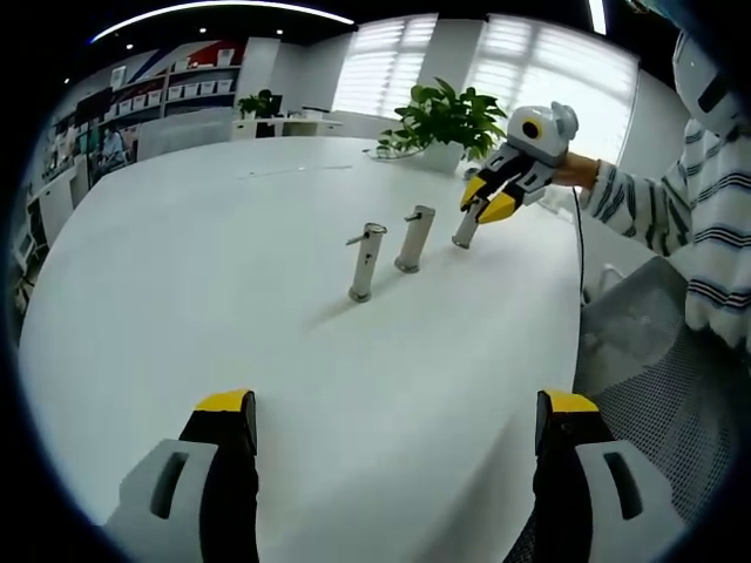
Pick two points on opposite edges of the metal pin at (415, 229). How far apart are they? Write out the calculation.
True span ≈ 6.8 cm
Edges: (403, 271), (423, 205)
Span in the image = √((423 - 403)² + (271 - 205)²) = 69 px
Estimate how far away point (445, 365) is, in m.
0.17
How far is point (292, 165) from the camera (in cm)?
48.0
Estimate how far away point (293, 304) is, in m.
0.18
